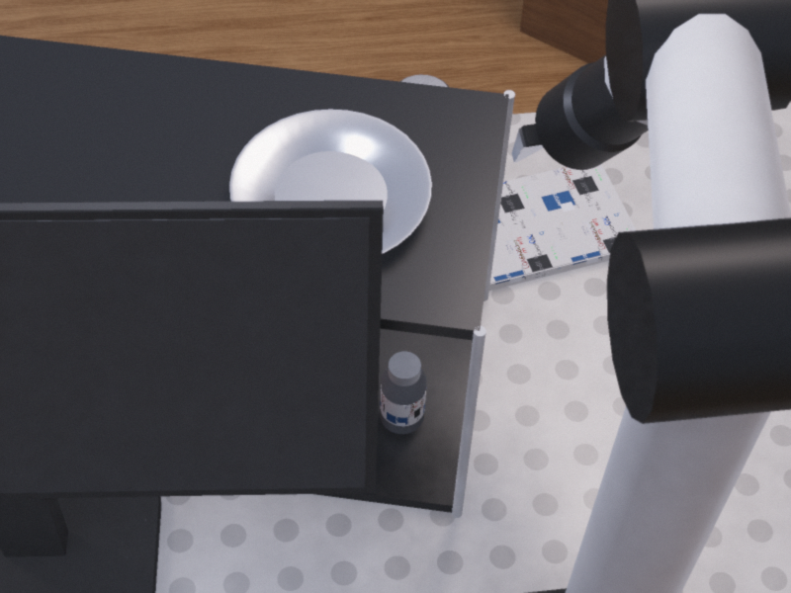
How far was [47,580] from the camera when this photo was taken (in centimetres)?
132.5

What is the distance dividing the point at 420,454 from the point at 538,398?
0.138 meters

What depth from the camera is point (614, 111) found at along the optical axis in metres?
1.116

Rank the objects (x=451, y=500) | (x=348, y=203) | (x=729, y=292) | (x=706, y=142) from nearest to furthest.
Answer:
(x=729, y=292)
(x=706, y=142)
(x=348, y=203)
(x=451, y=500)

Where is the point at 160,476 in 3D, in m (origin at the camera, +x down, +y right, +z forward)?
(0.147, -0.191, 1.204)

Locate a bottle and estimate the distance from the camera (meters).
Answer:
(402, 393), 1.364 meters

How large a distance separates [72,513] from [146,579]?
0.325 ft

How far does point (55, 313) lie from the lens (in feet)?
3.322

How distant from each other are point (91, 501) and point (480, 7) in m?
1.805

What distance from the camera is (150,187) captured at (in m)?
1.213

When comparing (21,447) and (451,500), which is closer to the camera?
(21,447)

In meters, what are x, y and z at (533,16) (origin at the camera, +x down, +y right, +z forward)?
(-0.540, 0.266, 2.851)

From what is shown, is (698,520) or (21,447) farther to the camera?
(21,447)

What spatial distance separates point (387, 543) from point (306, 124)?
0.399 m

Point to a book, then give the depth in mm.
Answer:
(556, 224), 1573 mm

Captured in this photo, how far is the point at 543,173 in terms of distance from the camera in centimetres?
161.4

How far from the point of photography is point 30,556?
133.8 cm

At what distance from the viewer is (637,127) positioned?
112.4cm

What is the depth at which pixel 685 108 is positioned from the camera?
90.8cm
